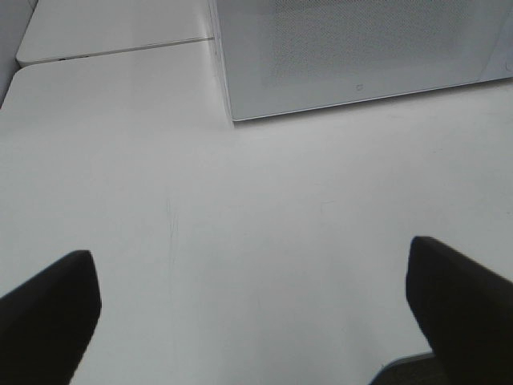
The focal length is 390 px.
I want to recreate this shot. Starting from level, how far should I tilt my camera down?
Around 51°
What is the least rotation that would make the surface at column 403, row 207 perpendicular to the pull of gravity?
Around 0°
